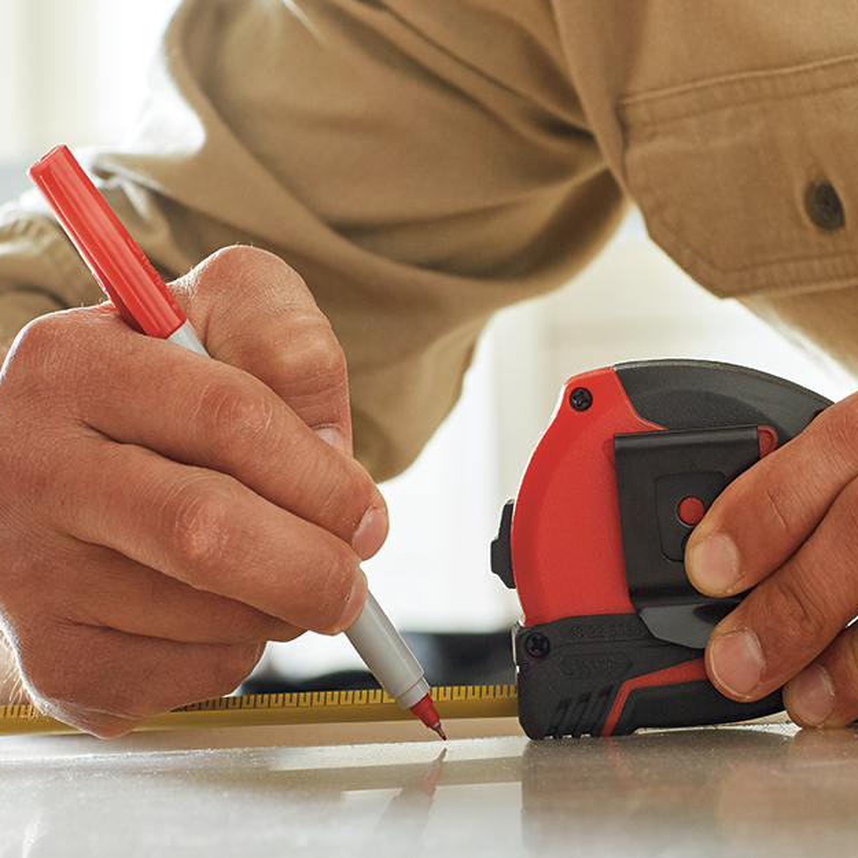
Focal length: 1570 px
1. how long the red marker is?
approximately 5.7 inches
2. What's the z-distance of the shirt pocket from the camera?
approximately 18.5 inches
